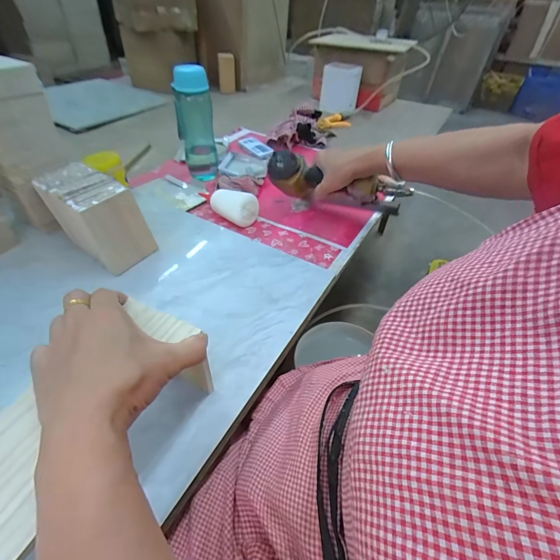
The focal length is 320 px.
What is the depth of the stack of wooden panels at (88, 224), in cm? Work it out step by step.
Endpoints: (65, 165), (135, 265)
True span ≈ 20.2 cm
Apparent span = √((135 − 65)² + (265 − 165)²) = 122 px
Distance = focal length × true span ÷ apparent span = 320 × 20.2 ÷ 122 = 53.0 cm
